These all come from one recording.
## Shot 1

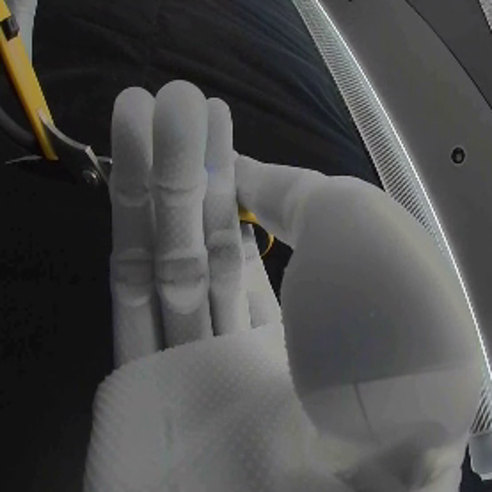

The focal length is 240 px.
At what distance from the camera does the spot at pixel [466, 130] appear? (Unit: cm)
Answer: 86.6
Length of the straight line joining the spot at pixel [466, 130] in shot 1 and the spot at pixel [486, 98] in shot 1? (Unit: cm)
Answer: 19.3
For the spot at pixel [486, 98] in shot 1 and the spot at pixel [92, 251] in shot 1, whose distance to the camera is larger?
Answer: spot at pixel [486, 98] in shot 1
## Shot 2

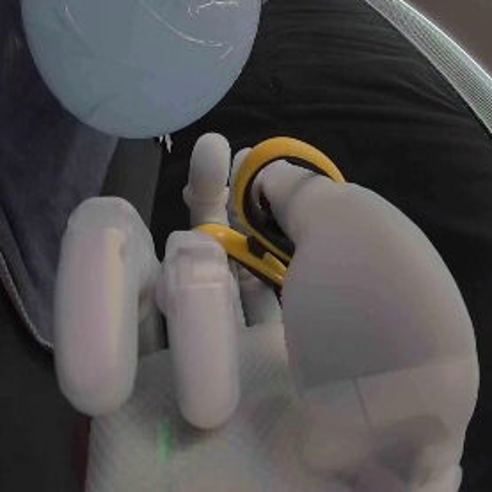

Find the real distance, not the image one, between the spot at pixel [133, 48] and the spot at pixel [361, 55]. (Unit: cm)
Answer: 154.5
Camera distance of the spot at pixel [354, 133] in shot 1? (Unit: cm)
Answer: 137.3
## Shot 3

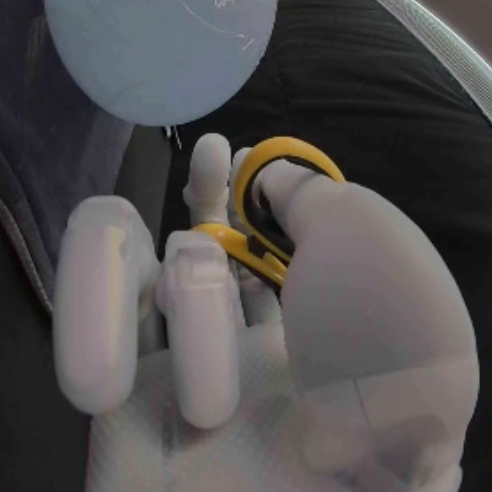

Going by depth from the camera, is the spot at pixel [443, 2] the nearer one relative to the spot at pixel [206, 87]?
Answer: no
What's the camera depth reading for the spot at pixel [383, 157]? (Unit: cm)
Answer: 80.1
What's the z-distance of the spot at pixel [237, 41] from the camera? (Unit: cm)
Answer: 12.5
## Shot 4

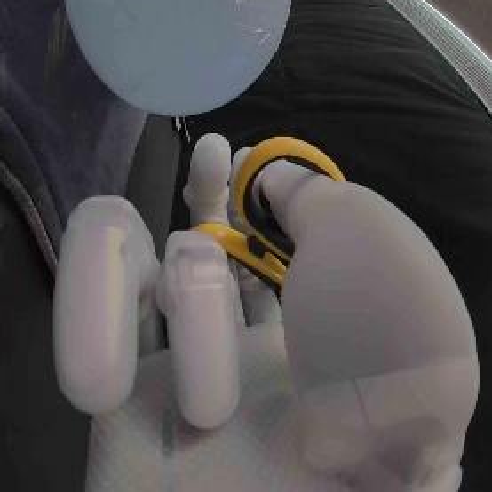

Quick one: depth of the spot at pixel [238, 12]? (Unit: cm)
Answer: 11.1
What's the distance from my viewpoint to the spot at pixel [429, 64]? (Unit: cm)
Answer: 106.2
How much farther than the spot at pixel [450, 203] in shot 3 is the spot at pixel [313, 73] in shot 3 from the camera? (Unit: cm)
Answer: 30.1
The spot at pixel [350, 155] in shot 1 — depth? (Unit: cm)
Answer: 122.2
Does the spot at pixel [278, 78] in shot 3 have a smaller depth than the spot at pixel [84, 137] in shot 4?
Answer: no
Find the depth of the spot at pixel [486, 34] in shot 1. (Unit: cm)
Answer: 64.6
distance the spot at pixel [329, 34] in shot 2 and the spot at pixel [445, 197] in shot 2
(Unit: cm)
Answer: 115.2
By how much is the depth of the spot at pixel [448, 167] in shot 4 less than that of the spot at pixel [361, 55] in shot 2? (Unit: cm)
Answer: 39.3
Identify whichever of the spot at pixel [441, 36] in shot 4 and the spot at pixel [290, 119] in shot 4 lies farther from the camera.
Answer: spot at pixel [441, 36] in shot 4
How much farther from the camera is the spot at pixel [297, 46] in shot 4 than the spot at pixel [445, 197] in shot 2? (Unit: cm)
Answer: 35.8
